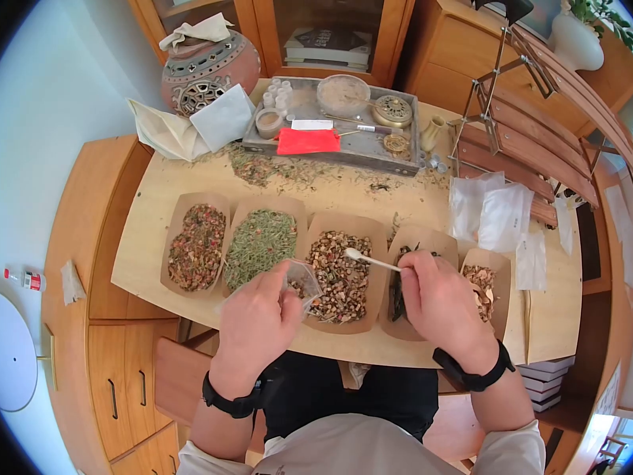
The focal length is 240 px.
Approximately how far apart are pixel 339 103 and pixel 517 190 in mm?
359

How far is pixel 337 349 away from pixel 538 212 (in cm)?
47.7

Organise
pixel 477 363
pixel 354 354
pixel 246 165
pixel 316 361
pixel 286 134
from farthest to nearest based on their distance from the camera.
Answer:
pixel 316 361 > pixel 246 165 > pixel 286 134 > pixel 354 354 > pixel 477 363

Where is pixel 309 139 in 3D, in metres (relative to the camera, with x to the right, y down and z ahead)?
(-0.012, -0.159, 0.373)

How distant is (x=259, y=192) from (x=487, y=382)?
17.21 inches

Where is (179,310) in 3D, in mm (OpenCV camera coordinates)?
(-231, 122, 352)

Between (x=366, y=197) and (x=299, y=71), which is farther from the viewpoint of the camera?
(x=299, y=71)

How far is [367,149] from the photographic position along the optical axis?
0.420 metres

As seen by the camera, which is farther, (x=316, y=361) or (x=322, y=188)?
(x=316, y=361)

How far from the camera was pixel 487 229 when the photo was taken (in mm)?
337

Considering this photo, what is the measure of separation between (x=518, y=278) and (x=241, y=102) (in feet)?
1.900

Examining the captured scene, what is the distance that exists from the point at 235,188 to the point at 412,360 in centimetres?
41.0

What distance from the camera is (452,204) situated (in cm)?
35.8

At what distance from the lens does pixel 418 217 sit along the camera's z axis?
389 millimetres

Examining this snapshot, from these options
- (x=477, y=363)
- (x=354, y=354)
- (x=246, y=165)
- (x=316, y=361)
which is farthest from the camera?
(x=316, y=361)

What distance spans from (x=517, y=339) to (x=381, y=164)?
0.425 m

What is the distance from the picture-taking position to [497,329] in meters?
0.308

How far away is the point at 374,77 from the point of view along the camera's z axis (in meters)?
0.595

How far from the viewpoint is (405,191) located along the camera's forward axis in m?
0.402

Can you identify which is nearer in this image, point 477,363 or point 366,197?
point 477,363

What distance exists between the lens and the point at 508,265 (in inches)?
12.88

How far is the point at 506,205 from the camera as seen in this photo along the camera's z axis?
0.328 meters

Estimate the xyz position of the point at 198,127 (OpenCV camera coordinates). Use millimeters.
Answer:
(-216, -197, 373)
